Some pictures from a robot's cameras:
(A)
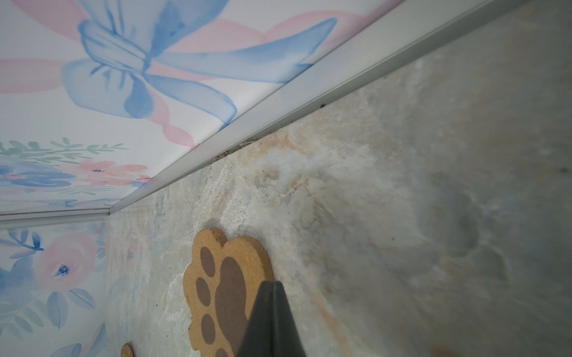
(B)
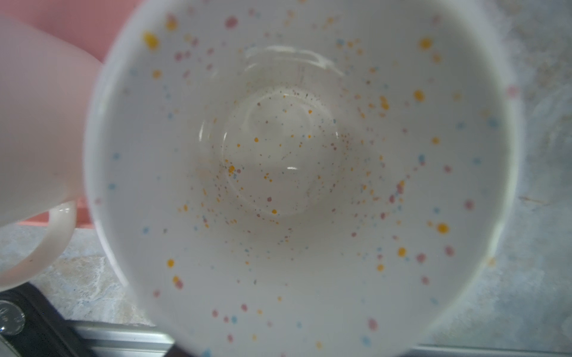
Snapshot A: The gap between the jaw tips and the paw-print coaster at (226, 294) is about 6.7 cm.
